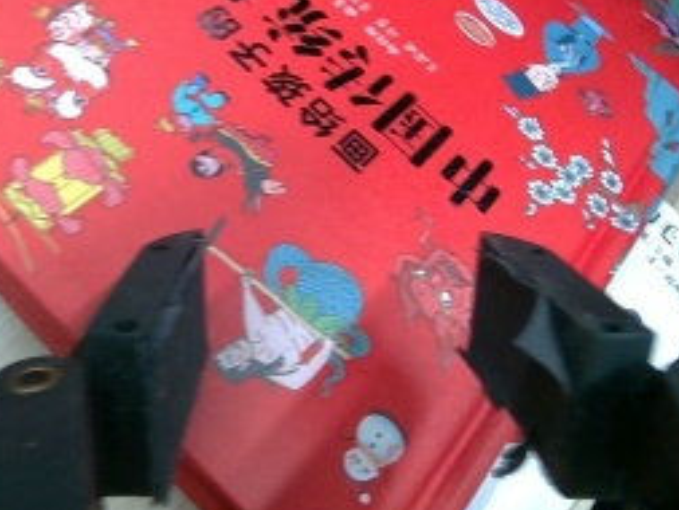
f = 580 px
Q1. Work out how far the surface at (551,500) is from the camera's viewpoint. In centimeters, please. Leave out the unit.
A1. 14.5

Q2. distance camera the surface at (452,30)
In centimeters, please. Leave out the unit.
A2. 16.2

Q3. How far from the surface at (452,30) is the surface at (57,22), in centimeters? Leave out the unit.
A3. 10.1

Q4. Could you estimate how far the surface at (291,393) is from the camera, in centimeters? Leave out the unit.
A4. 9.3

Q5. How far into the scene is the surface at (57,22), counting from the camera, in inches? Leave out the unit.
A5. 4.6

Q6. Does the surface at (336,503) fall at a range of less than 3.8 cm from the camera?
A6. No

